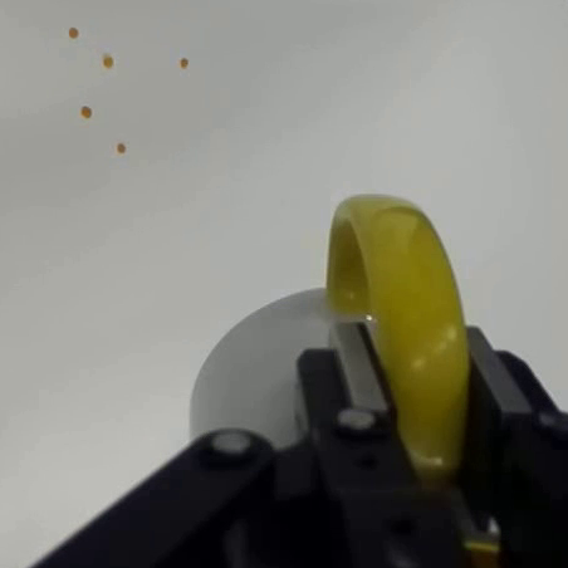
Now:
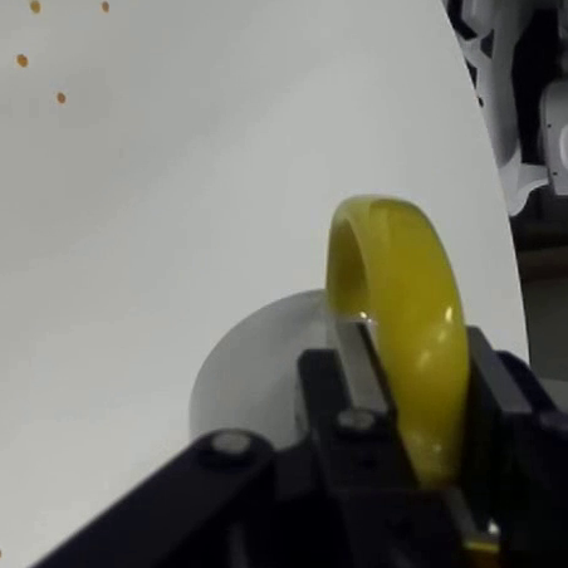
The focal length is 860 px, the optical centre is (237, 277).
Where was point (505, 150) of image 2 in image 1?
out of view
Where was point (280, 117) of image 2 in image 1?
[366, 177]
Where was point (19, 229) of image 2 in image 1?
[57, 267]
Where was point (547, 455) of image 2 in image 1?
on the gripper
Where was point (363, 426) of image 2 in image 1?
on the gripper
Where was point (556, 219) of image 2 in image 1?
out of view
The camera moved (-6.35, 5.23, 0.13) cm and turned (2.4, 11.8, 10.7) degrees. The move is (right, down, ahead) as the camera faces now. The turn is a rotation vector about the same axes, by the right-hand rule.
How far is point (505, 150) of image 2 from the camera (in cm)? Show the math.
In image 1: out of view, so can't triangulate
Depth ≈ 195.3 cm
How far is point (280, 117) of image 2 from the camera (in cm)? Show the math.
In image 1: (366, 177)
Lens distortion: small
With the camera's turn undone = (366, 177) rotated by (-2.4, -11.8, -10.7) degrees = (172, 208)
Disparity in x = 172 − 280 = -108 px
Pixels from centre = 172 − 237 = -65 px
Depth = (focal length × move right − pixels from centre × move ahead) ÷ disparity = (860 × (-6.35) − (-65) × 0.13) ÷ (-108) = (-5461 − (-8.45)) ÷ (-108) = -5452.55 ÷ (-108) = 50.5 cm
